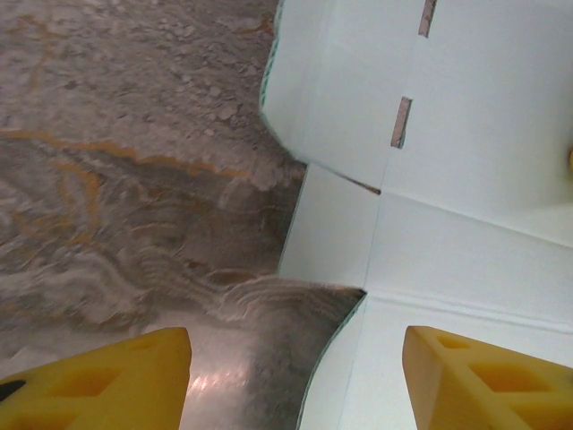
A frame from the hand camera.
Distance of pixel column 240, row 251 relative to pixel column 259, row 82? (in cm) Answer in a sentence.
From pixel column 259, row 82 to pixel column 240, row 251 it is 5.8 cm.
Does pixel column 494, row 379 or the paper box at column 466, row 179 sit farther from the camera? Answer in a sentence.
Looking at pixel column 494, row 379 and the paper box at column 466, row 179, the one further back is the paper box at column 466, row 179.
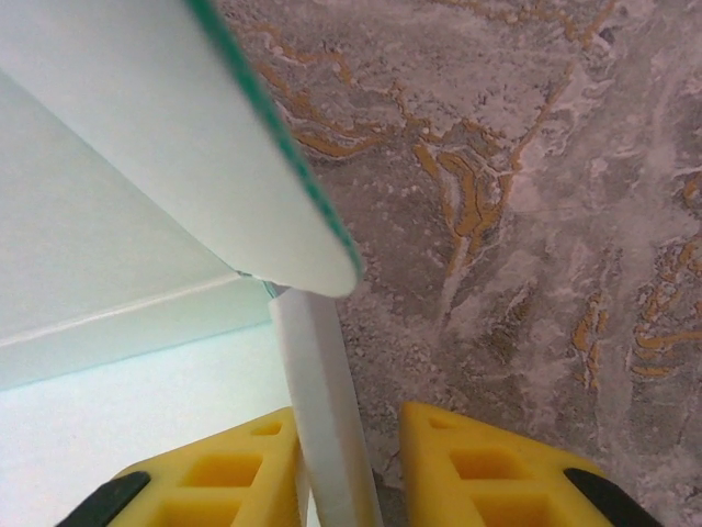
Distance of the paper box at column 132, row 220 relative to pixel column 471, row 494? (in cm) Answer in a sentence.
From pixel column 471, row 494 to the paper box at column 132, row 220 it is 8.3 cm.
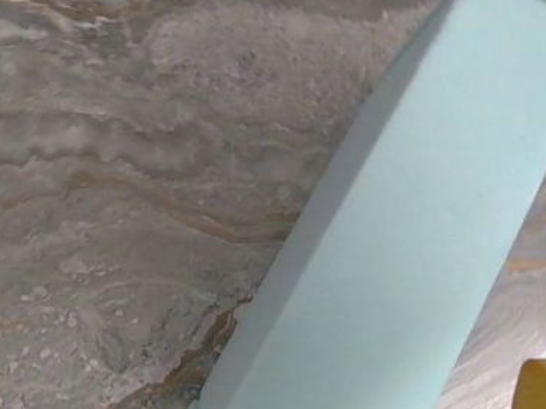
Distance of pixel column 133, row 342 relative to the box at column 385, row 295? (in cm) Answer in a sentence.
From the box at column 385, row 295 to pixel column 133, row 342 it is 12.7 cm.
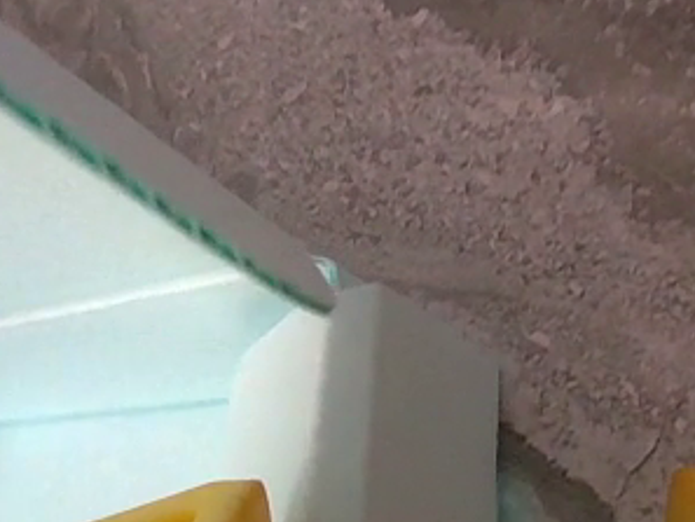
Distance of pixel column 647, row 36 relative to pixel column 370, row 258? (in cm) Answer in a sentence.
From pixel column 370, row 258 to pixel column 647, row 36 it is 5.8 cm.
